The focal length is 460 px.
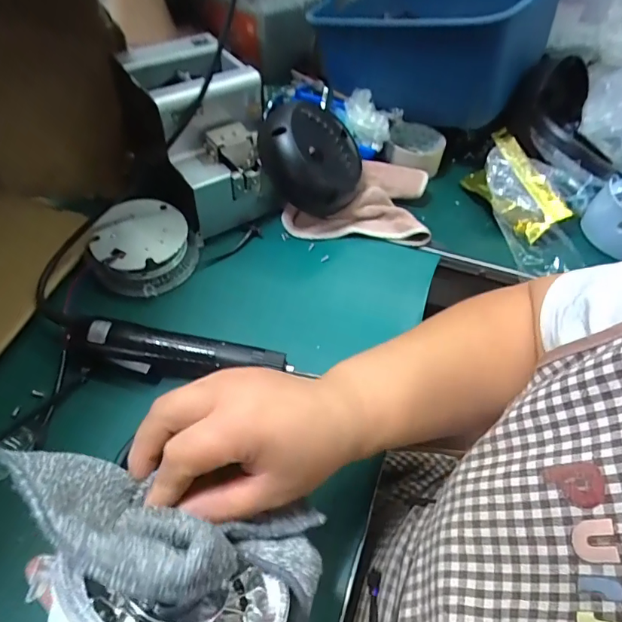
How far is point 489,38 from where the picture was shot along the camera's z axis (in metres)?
0.584

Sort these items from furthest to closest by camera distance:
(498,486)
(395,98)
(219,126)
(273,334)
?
(395,98)
(273,334)
(219,126)
(498,486)

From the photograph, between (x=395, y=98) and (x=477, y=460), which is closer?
(x=477, y=460)

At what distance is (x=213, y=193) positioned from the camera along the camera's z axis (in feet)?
1.613

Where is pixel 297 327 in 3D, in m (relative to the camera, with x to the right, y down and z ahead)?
(-0.018, 0.023, 0.647)

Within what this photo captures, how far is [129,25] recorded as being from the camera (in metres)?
0.630

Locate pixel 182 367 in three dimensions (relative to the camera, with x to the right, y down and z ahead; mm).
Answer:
(-118, 52, 425)

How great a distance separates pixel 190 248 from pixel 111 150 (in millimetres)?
171

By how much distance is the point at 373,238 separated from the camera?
0.555 metres

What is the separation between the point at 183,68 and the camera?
0.513 meters

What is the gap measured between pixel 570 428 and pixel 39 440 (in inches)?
15.94

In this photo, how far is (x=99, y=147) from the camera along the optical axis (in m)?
0.552

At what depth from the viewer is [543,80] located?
2.032ft

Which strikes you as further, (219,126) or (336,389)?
(219,126)

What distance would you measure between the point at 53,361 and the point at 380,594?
35.3 cm

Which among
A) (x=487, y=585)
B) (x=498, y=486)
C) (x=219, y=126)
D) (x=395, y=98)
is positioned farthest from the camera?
(x=395, y=98)

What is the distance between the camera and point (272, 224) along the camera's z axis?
1.789ft

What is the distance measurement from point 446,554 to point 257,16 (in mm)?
723

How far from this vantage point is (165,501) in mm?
245

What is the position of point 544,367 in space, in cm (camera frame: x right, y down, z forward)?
(15.5, 3.7, 30.7)

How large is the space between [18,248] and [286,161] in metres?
0.327

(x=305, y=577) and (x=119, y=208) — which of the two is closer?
(x=305, y=577)

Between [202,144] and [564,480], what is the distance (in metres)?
0.455
